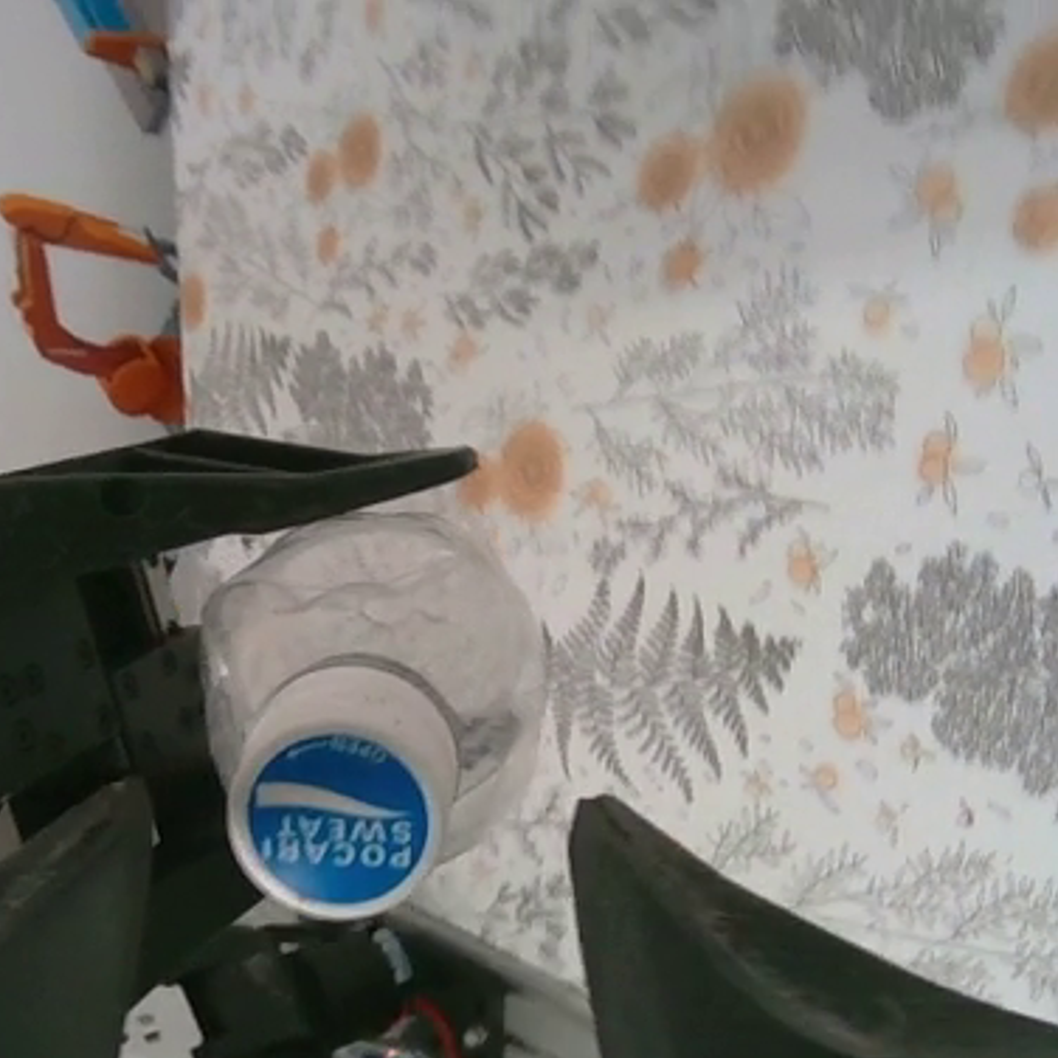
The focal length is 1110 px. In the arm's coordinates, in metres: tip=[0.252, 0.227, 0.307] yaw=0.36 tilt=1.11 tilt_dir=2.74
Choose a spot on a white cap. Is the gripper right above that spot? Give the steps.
White cap: at (344, 783)
Going straight down, the gripper lands at: (358, 810)
Offset right in the image ≈ 0.003 m
Offset up in the image ≈ 0.006 m
Image right, in the arm's axes = (cos(yaw), sin(yaw)) = (cos(0.36), sin(0.36)) = (0.936, 0.352)
Image up, in the arm's axes = (-sin(yaw), cos(yaw)) = (-0.352, 0.936)
Move = offset right × image right + offset up × image up = 0.003 × (0.936, 0.352) + 0.006 × (-0.352, 0.936) = (0.001, 0.007) m
New position = tip + move = (0.252, 0.227) + (0.001, 0.007) = (0.253, 0.234) m
Length of the move = √(0.001² + 0.007²) = 0.007 m
Lined up (within 0.02 m)? 0.007 < 0.02, so yes
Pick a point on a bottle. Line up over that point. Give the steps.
Bottle: at (375, 679)
Going straight down, the gripper lands at: (358, 810)
Offset right in the image ≈ -0.007 m
Offset up in the image ≈ 0.015 m
Image right, in the arm's axes = (cos(yaw), sin(yaw)) = (cos(0.36), sin(0.36)) = (0.936, 0.352)
Image up, in the arm's axes = (-sin(yaw), cos(yaw)) = (-0.352, 0.936)
Move = offset right × image right + offset up × image up = -0.007 × (0.936, 0.352) + 0.015 × (-0.352, 0.936) = (-0.012, 0.012) m
New position = tip + move = (0.252, 0.227) + (-0.012, 0.012) = (0.240, 0.239) m
Length of the move = √((-0.012)² + 0.012²) = 0.017 m
Lined up before moving (within 0.02 m)? 0.017 < 0.02, so yes
